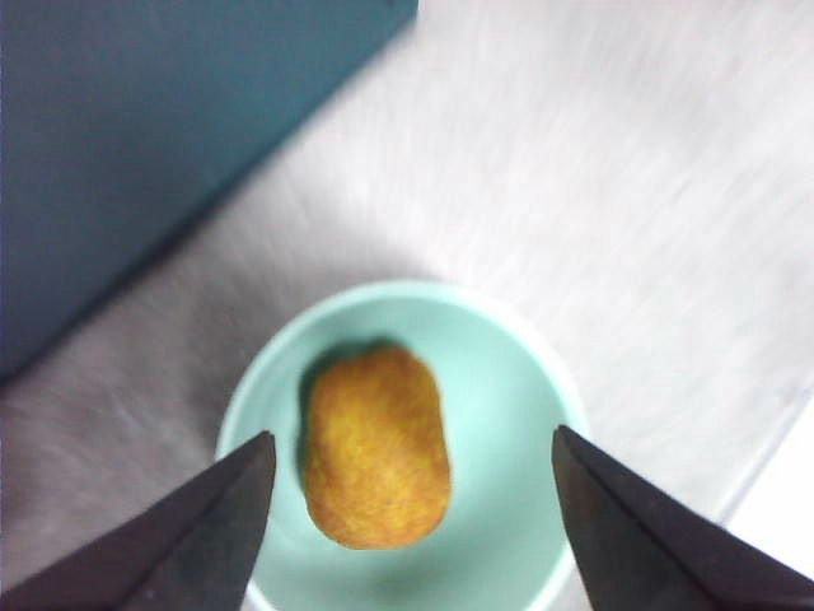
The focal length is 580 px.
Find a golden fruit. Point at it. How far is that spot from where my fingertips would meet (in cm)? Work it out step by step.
Where the fingertips would meet: pixel (421, 445), depth: about 12.3 cm
Golden fruit: pixel (377, 444), depth: about 19.5 cm
Forward = object depth - fingertip depth = 19.5 - 12.3 = 7.2 cm
Right of the fingertips: about -1.4 cm
Down from the fingertips: about 1.7 cm
Straight-line distance = sqrt(forward^2 + right^2 + down^2) = sqrt(7.2^2 + (-1.4)^2 + 1.7^2) = 7.5 cm
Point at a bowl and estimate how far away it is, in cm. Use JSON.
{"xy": [509, 330], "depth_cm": 20.9}
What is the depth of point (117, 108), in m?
0.247
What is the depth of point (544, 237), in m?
0.271
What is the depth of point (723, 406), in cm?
26.7
